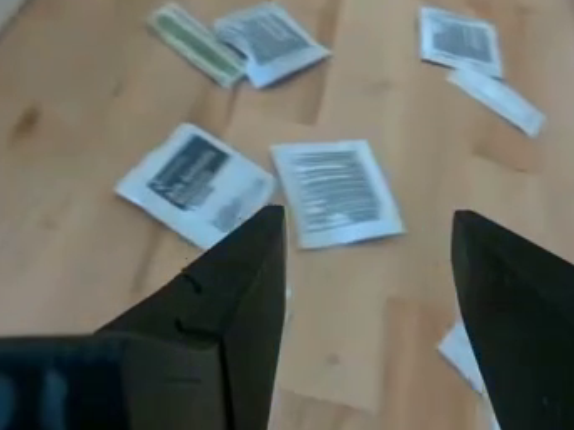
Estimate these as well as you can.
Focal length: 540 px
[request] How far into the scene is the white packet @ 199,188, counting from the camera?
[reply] approx. 9.5 inches
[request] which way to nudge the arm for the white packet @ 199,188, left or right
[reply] left
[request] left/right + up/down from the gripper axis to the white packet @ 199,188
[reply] left: 2.6 inches, then down: 1.9 inches
